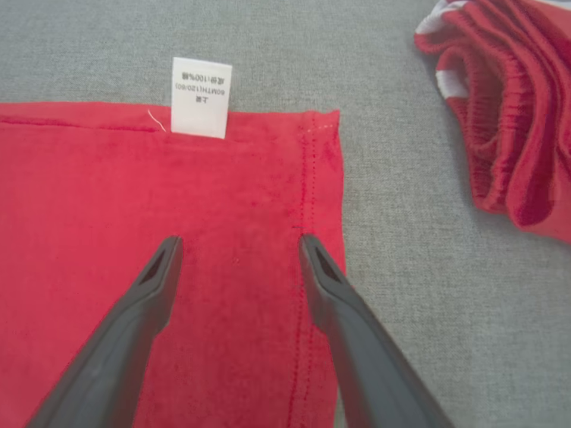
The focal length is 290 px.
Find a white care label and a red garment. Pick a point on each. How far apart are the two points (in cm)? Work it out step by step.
White care label: pixel (200, 87), depth ≈ 12.8 cm
Red garment: pixel (533, 63), depth ≈ 10.9 cm
Gap across the image ≈ 13.3 cm
Depth gap = 12.8 - 10.9 = 1.9 cm
Straight-line distance = sqrt(gap across the image^2 + depth gap^2) = sqrt(13.3^2 + 1.9^2) = 13.4 cm
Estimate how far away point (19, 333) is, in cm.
11.8
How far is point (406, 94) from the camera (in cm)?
16.2
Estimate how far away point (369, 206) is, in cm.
13.7
